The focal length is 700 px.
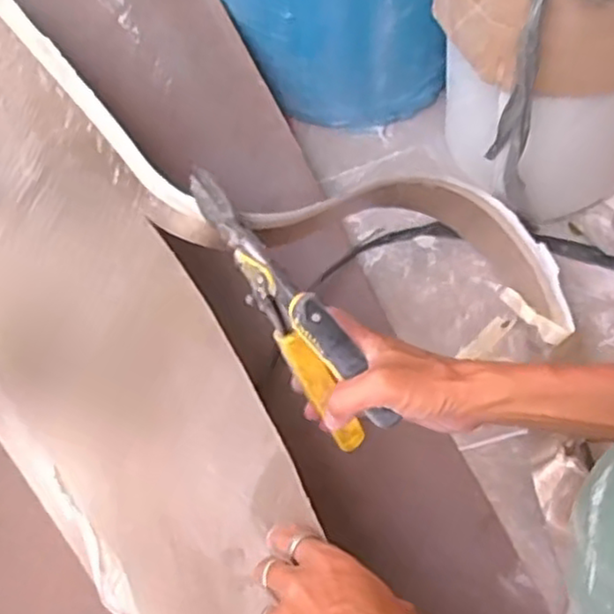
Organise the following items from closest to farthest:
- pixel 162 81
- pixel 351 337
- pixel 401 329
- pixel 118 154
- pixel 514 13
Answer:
pixel 351 337 < pixel 514 13 < pixel 118 154 < pixel 401 329 < pixel 162 81

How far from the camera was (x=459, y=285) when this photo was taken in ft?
2.381

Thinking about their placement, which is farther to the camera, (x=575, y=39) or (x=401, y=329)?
(x=401, y=329)

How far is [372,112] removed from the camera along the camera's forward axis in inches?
32.10

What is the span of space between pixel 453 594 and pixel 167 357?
30.0 cm

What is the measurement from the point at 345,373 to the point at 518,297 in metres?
0.280

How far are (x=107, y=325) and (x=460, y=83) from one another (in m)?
0.414

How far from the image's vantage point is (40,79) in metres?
0.692

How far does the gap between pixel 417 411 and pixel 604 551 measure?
21.7cm

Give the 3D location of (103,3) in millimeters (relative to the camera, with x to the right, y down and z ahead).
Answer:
(-235, -349, 812)

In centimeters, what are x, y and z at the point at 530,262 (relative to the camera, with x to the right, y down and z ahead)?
(21.4, -4.3, 67.4)

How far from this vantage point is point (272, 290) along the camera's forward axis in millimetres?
503

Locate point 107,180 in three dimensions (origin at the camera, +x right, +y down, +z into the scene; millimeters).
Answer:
(-174, -110, 610)

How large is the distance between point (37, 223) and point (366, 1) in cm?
38.4

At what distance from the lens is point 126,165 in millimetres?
594

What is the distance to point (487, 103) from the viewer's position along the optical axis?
686 millimetres

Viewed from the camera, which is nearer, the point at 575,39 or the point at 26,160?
the point at 575,39

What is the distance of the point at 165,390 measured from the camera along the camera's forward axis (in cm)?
55.6

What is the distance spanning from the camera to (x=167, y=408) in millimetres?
556

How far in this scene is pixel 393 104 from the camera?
81.8 cm

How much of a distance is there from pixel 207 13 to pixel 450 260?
35.8cm

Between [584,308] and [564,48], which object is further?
[584,308]

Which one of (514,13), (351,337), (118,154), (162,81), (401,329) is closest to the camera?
(351,337)
